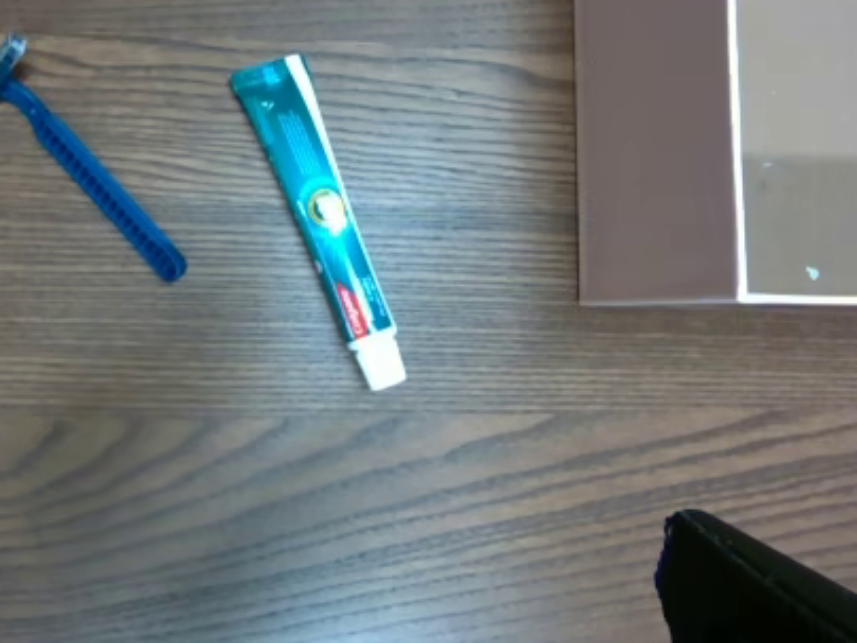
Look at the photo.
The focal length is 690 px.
How long is a straight line from the fingertips to the toothpaste tube @ column 274, row 88? -> 0.228 meters
Compared with the jaws, is the box @ column 788, row 24 on the left or the right? -> right
How deep is the box @ column 788, row 24 relative to the fingertips, in the gripper's pointing direction? -> 0.279 meters
